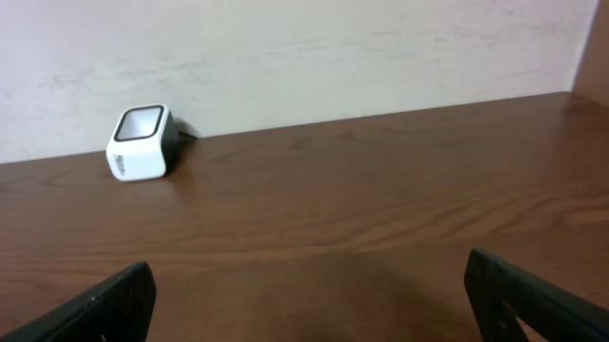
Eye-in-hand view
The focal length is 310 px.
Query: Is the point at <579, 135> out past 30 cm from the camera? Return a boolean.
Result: true
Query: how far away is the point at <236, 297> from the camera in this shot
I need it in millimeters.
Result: 287 mm
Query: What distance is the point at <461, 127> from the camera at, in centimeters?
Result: 53.5 cm
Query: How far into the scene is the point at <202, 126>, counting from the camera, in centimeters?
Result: 61.1 cm
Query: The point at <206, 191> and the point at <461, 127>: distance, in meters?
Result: 0.439 m
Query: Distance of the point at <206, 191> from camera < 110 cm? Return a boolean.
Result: true
